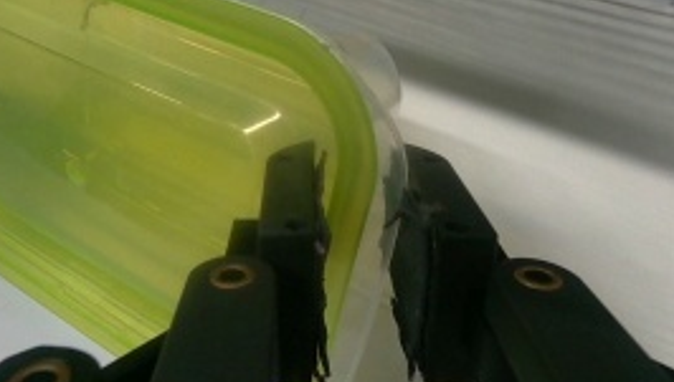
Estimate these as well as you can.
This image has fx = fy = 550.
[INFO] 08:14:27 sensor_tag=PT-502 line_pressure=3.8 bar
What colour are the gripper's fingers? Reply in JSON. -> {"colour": "black"}
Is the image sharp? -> No, the image is somewhat soft and grainy.
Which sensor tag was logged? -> PT-502
Determine whether the spot at x=140, y=170 is located at a distance greater than 0.4 m from the camera. -> No
For the spot at x=654, y=51 and the spot at x=84, y=239, whose distance to the camera is larger? Use a full sentence. -> Of the spot at x=654, y=51 and the spot at x=84, y=239, the camera is farther from the spot at x=654, y=51.
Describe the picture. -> A two-fingered gripper is positioned around the edge of a translucent plastic item with a green rim, above a pale surface.
Give the depth of the spot near x=117, y=117 relative to the camera. Roughly is fine. Tell me briefly. -> The spot near x=117, y=117 is at a depth of 0.14 m.
